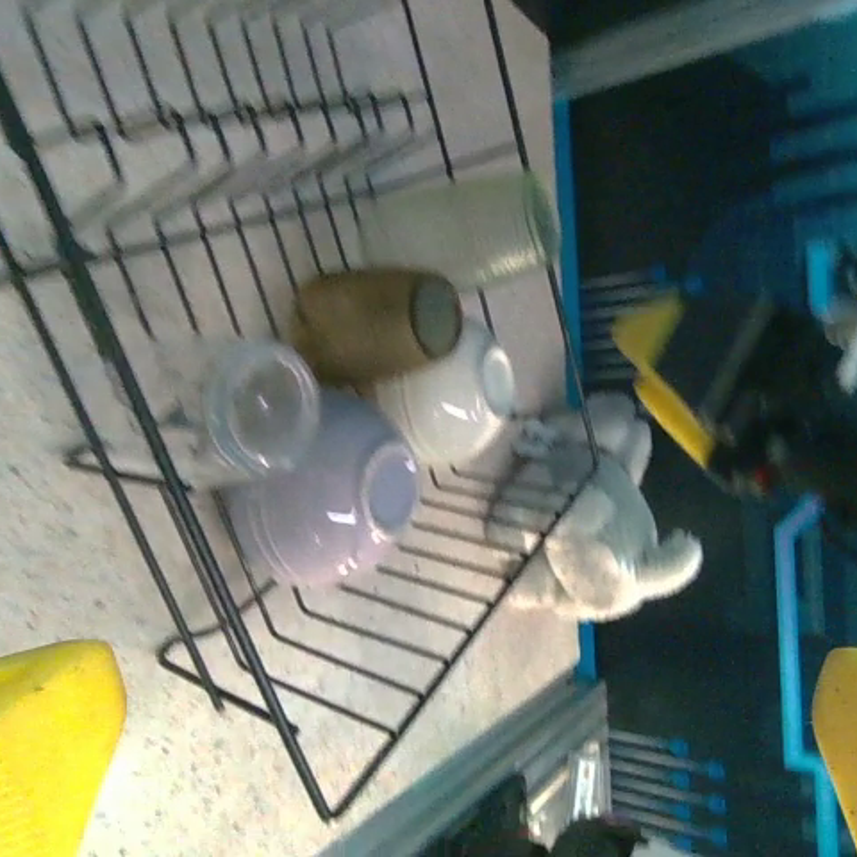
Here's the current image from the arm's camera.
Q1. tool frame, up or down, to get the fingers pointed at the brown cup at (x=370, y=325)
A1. Shift down.

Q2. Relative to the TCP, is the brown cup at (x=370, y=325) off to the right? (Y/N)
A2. N.

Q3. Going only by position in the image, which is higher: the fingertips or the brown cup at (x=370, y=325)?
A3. The brown cup at (x=370, y=325) is higher in the image.

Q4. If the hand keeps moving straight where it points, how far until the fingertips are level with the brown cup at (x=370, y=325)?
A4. About 29.2 cm, forward only.

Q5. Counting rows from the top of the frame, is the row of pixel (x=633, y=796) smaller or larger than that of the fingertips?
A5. The row number is larger for pixel (x=633, y=796).

